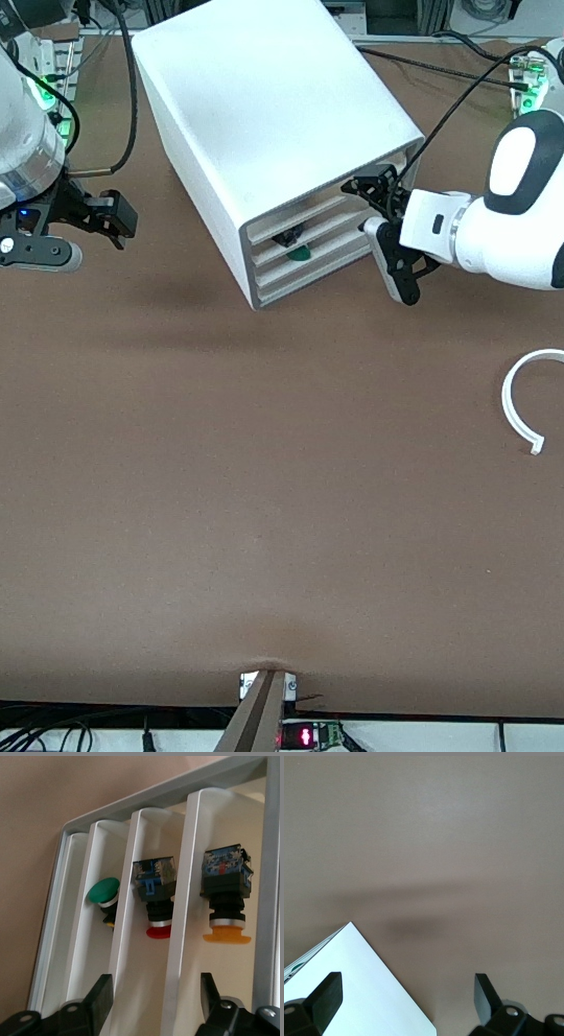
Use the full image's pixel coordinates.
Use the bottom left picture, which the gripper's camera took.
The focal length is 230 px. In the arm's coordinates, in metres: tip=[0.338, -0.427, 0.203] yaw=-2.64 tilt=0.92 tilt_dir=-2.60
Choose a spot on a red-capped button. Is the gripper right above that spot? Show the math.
Red-capped button: pixel (158, 902)
Going straight down, the gripper lands at: (67, 953)
Offset right in the picture ~ 0.043 m
Offset up in the picture ~ 0.056 m
Picture right, in the arm's axes = (cos(yaw), sin(yaw)) = (cos(-2.64), sin(-2.64)) = (-0.877, -0.481)
Picture up, in the arm's axes = (-sin(yaw), cos(yaw)) = (0.481, -0.877)
Move = offset right * picture right + offset up * picture up = 0.043 * (-0.877, -0.481) + 0.056 * (0.481, -0.877) = (-0.011, -0.070) m
New position = tip + move = (0.338, -0.427) + (-0.011, -0.070) = (0.327, -0.497) m
Length of the move = sqrt((-0.011)**2 + (-0.070)**2) = 0.071 m
Lined up (within 0.02 m)? 0.071 >= 0.02, so no
